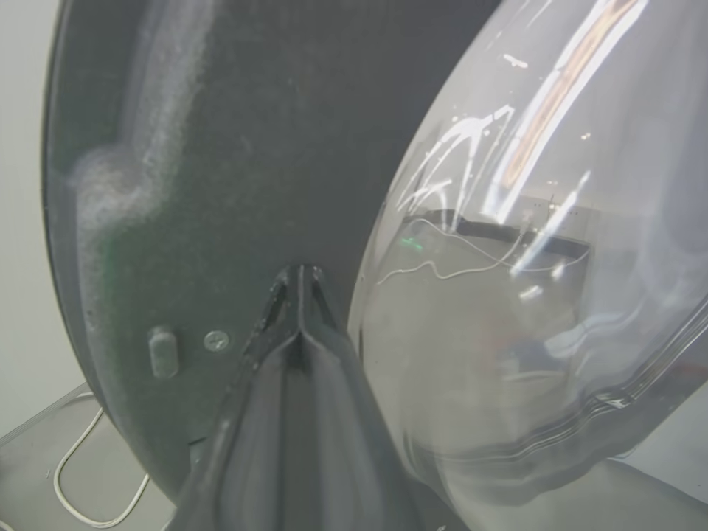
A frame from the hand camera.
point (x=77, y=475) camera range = 60.4 centimeters
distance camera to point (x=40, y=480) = 59.1 centimeters
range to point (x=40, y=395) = 60.5 centimeters
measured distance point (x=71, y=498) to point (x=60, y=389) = 19.6 centimeters
